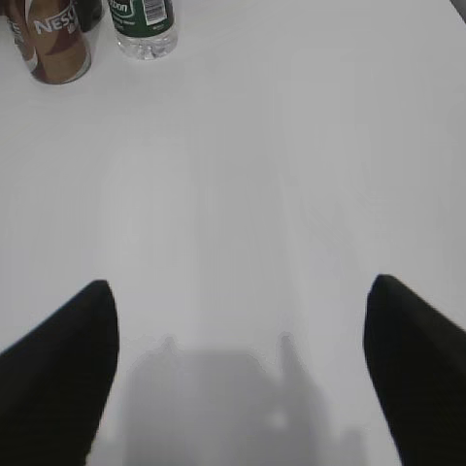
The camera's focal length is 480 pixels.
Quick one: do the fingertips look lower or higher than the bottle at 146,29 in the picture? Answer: In the picture, the fingertips appear lower than the bottle at 146,29.
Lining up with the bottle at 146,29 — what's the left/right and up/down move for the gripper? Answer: Jog 0.062 m left and 0.053 m up.
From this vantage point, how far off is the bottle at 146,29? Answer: Close to 0.328 m.
